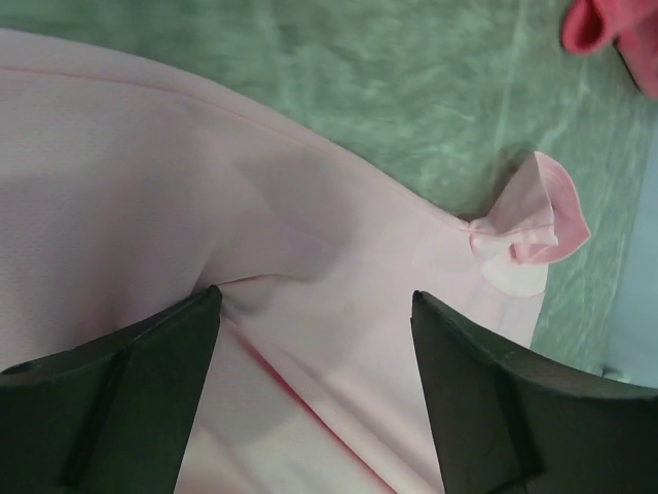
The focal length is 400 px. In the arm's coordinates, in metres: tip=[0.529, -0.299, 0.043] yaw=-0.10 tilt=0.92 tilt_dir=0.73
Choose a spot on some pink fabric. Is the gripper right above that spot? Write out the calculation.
Pink fabric: pixel (154, 185)
Going straight down, the gripper lands at: (277, 281)
Error right in the picture ~ -0.045 m
Error up in the picture ~ 0.042 m
Picture right, in the arm's axes = (cos(yaw), sin(yaw)) = (cos(-0.10), sin(-0.10)) = (0.995, -0.100)
Picture up, in the arm's axes = (-sin(yaw), cos(yaw)) = (0.100, 0.995)
Move = error right * picture right + error up * picture up = -0.045 * (0.995, -0.100) + 0.042 * (0.100, 0.995) = (-0.041, 0.046) m
Target = tip + move = (0.529, -0.299) + (-0.041, 0.046) = (0.488, -0.253) m
Length of the move = sqrt((-0.041)**2 + 0.046**2) = 0.062 m
Lined up (within 0.02 m)? 0.062 >= 0.02, so no
